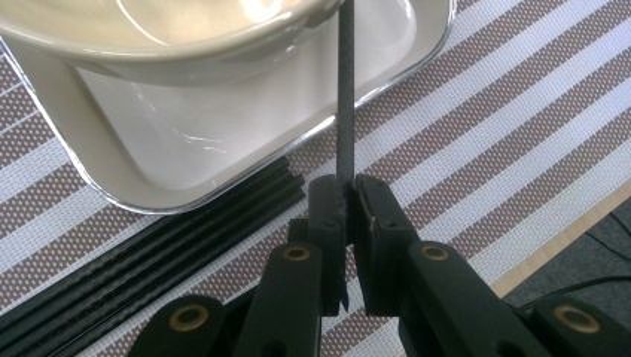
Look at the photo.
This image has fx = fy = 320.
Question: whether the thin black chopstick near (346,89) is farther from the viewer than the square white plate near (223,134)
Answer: no

